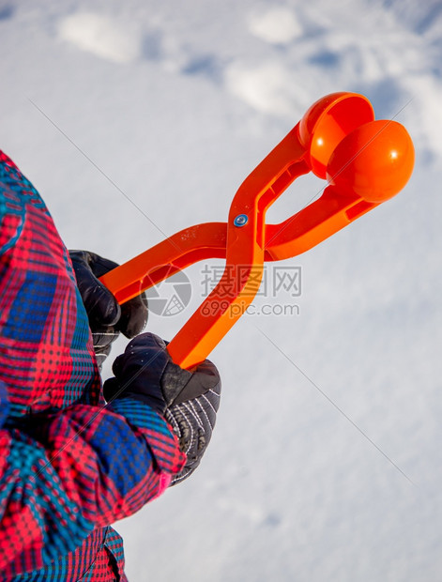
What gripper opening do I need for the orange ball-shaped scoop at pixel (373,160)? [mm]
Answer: roughly 70mm
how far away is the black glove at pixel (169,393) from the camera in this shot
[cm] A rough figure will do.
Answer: roughly 74cm
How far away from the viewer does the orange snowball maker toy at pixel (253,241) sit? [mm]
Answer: roughly 792mm
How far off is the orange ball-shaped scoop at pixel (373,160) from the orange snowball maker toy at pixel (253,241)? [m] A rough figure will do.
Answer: roughly 0.13m
